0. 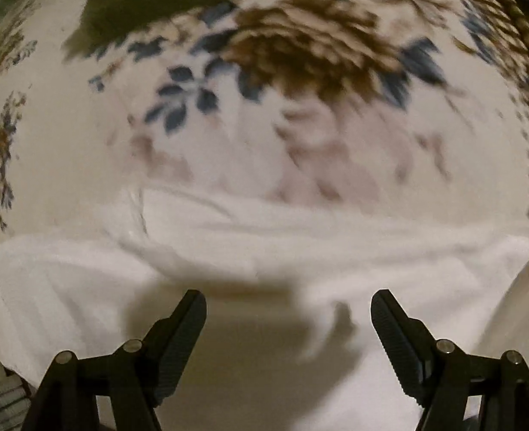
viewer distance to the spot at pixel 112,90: 22 cm
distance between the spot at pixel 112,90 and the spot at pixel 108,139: 6 cm
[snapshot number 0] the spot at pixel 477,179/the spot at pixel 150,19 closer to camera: The spot at pixel 477,179
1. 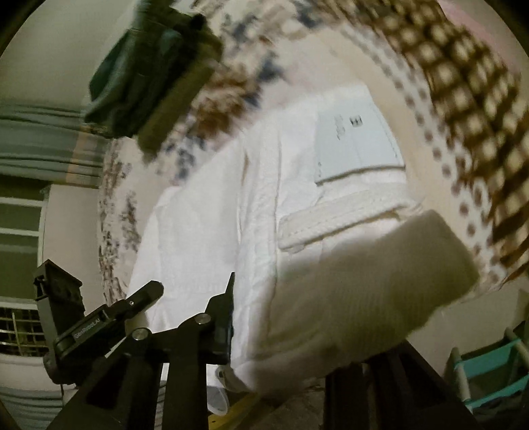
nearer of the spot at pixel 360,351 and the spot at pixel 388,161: The spot at pixel 360,351
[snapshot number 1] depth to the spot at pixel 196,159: 37 cm
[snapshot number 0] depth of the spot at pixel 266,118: 20 cm
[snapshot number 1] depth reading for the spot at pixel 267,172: 13 cm
